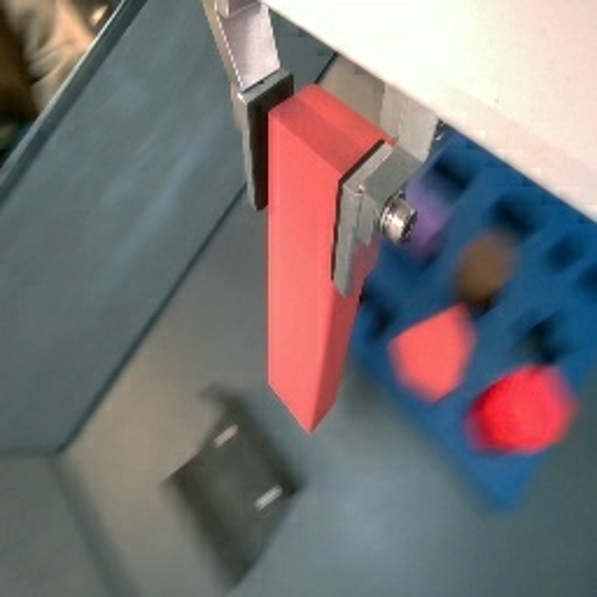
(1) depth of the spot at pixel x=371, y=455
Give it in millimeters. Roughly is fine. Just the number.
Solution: 401
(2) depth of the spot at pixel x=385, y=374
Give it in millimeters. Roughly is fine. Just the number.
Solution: 368
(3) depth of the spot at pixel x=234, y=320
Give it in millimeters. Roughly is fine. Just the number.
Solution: 484
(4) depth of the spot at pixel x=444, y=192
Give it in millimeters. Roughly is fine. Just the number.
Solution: 429
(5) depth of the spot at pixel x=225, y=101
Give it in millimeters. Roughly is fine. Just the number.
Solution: 495
